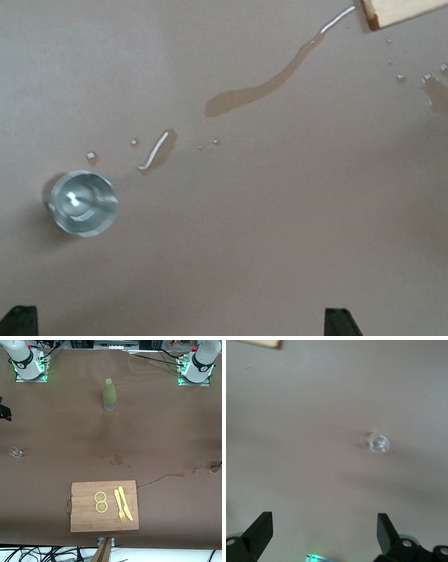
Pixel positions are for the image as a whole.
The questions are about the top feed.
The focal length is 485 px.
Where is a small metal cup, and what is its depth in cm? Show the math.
Position in the image: (83, 204)
Endpoints: (66, 173), (100, 233)
Span in pixels = √((100 − 66)² + (233 − 173)²) = 69 px
True span ≈ 6.4 cm
Distance = focal length × true span / span in pixels = 485 × 6.4 / 69 = 45.0 cm
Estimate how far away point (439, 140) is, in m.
0.671
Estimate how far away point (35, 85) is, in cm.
45.4
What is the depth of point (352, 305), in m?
0.596
